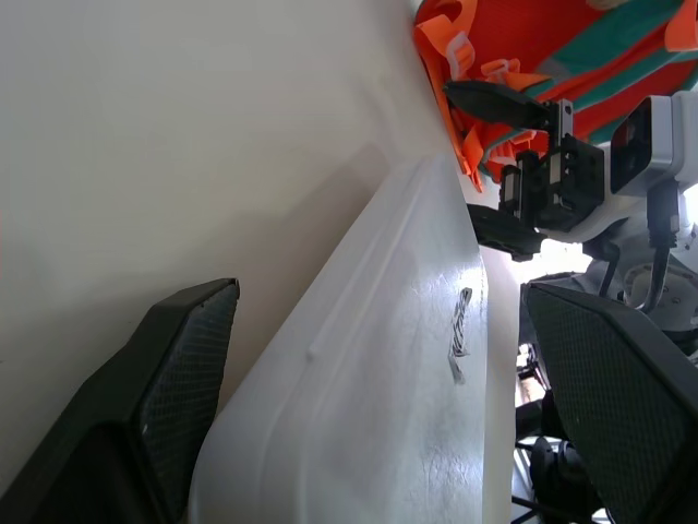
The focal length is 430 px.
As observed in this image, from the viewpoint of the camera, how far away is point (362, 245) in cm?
11.8

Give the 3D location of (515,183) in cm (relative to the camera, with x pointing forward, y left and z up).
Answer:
(27.0, -10.5, 5.1)

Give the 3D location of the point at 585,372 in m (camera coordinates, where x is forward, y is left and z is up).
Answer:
(0.077, -0.043, -0.020)

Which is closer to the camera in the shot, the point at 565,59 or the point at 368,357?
the point at 368,357

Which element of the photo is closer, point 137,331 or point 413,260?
point 137,331

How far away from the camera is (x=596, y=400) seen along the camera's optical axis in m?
0.07

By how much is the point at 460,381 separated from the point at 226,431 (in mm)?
93

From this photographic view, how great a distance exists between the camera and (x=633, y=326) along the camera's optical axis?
2.72 inches

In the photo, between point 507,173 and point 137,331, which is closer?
point 137,331

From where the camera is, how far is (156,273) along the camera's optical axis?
95 mm

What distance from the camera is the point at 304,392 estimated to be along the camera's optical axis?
0.242ft

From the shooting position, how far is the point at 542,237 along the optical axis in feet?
0.85

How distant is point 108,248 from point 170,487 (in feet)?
0.16

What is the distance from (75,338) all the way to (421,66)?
0.35 meters

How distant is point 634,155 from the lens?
7.85 inches

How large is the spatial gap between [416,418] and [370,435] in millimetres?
24

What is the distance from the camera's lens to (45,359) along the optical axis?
74mm

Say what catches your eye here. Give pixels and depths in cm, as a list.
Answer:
- box (371, 372): 8.8 cm
